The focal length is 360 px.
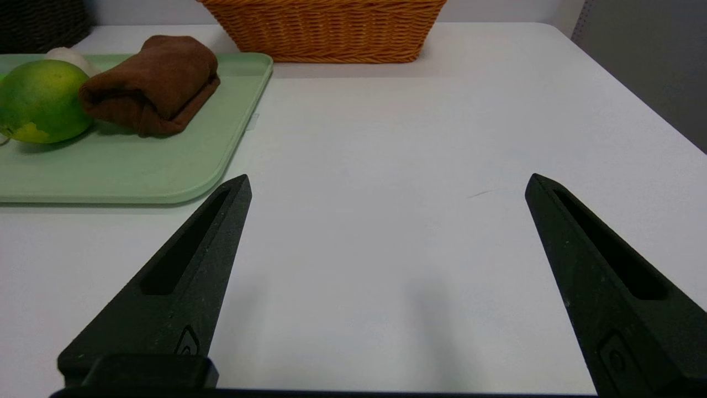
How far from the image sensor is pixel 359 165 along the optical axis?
11.51 inches

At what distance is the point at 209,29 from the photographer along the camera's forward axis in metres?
0.559

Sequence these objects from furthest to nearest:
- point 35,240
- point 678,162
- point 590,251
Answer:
point 678,162 → point 35,240 → point 590,251

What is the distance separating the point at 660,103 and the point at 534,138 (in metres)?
0.566

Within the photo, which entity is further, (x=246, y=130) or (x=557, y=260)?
(x=246, y=130)

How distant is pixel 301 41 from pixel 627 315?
17.11 inches

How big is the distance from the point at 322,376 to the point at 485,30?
542 mm

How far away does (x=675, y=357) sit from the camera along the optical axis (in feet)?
0.201

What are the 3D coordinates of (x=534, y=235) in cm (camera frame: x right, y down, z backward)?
(11.7, 2.2, -23.5)

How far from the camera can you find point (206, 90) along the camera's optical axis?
1.219 feet

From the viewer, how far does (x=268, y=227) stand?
0.798 ft

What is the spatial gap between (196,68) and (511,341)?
0.352 metres

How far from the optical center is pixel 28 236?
9.44 inches

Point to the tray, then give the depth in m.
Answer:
[165, 177], 0.282 m

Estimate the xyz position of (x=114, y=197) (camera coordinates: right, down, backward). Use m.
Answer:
(-0.175, -0.003, -0.257)

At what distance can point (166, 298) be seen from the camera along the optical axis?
7.1cm

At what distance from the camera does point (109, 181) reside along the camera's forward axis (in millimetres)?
279

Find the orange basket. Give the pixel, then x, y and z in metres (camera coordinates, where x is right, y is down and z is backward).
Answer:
[326, 31], at (-0.034, -0.196, -0.412)

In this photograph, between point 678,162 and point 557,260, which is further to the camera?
point 678,162
